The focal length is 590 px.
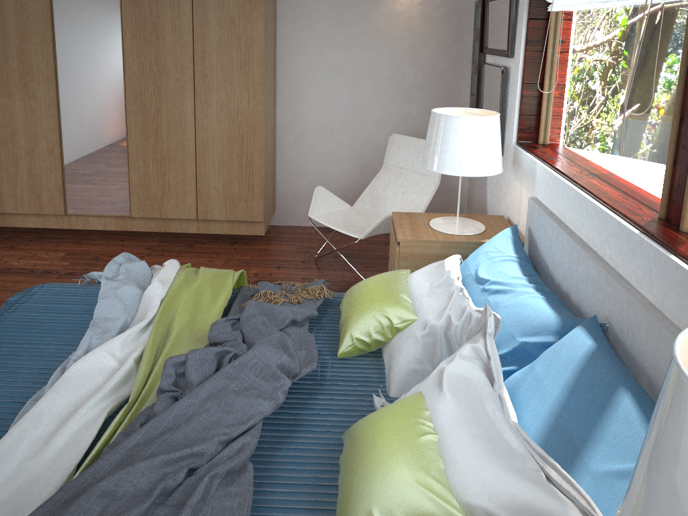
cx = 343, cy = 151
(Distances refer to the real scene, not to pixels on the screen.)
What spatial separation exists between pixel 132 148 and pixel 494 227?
2.31 meters

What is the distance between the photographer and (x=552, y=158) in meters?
2.73

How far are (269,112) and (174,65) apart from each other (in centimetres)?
68

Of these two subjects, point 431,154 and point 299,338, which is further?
point 431,154

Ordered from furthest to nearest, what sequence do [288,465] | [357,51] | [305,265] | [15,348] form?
[357,51] > [305,265] > [15,348] > [288,465]

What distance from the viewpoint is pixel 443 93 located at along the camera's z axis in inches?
168

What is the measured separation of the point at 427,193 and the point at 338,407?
194 cm

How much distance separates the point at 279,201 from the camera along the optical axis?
445cm

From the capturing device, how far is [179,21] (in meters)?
3.61

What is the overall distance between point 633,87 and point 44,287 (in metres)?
2.59

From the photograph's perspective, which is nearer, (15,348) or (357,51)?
(15,348)

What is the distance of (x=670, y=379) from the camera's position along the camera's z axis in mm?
702

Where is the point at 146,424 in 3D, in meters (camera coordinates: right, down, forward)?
(-0.52, 0.71, 1.53)

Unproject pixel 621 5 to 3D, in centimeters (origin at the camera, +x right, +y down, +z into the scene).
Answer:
(101, -53, 214)

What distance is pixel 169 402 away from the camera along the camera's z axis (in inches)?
64.5

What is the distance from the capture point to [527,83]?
306 centimetres

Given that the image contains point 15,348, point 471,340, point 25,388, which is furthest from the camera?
point 15,348

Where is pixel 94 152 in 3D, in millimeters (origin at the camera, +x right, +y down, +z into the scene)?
(-1619, 4, 3803)

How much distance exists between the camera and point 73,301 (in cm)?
252

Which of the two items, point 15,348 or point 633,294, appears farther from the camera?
point 15,348

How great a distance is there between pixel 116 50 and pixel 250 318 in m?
2.27

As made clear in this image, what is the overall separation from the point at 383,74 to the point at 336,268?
4.73 feet

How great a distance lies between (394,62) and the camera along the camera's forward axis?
423 cm
